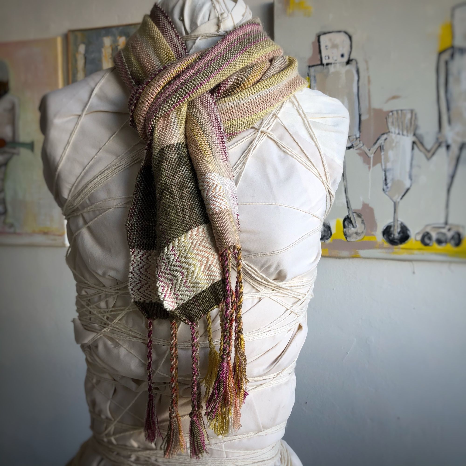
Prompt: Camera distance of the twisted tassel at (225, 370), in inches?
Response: 30.8 inches.

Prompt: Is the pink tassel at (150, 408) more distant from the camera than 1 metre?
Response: No.

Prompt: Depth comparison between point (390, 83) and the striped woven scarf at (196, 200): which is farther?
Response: Point (390, 83).

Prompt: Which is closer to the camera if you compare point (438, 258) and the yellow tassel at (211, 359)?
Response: The yellow tassel at (211, 359).

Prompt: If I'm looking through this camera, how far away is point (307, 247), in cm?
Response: 84.1 centimetres.

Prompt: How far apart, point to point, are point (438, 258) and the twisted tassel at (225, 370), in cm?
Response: 64.0 centimetres.

